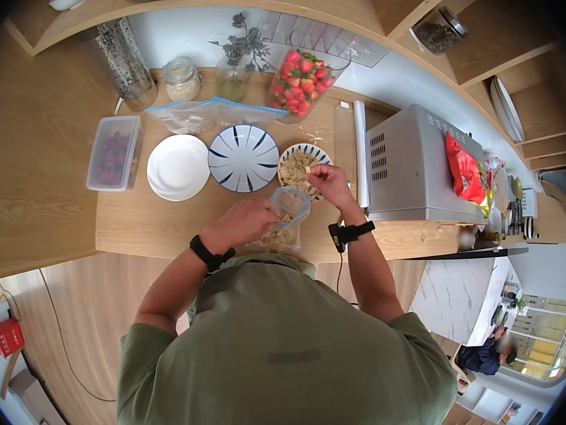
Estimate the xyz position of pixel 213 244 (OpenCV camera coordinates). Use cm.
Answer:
(-12.4, 5.6, 37.2)

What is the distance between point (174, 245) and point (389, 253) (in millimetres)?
724

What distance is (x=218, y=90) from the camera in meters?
0.58

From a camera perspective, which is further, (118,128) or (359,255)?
(118,128)

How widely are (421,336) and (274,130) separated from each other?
25.47 inches

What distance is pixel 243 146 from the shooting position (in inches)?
24.10

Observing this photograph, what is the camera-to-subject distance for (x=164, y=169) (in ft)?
1.76

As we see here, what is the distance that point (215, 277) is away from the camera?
0.42m

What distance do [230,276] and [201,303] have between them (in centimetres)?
8.2

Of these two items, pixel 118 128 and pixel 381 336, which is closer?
pixel 381 336

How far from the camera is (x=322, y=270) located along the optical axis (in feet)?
5.25

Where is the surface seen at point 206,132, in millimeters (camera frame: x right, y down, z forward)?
(-224, -237, 585)

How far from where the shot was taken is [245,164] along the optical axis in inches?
24.14

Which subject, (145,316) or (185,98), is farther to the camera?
(185,98)

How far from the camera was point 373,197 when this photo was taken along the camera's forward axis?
0.66 meters

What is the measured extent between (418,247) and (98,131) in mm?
1213

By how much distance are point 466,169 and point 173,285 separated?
74.1 centimetres

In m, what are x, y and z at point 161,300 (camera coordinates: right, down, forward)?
(-0.212, 0.154, 0.316)

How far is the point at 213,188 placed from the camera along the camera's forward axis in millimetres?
565

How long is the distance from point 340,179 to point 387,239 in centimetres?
39.1

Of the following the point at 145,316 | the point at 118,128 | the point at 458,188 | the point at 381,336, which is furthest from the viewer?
the point at 118,128

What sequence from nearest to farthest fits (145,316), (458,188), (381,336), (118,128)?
1. (381,336)
2. (145,316)
3. (458,188)
4. (118,128)

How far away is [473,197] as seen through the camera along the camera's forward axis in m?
0.43
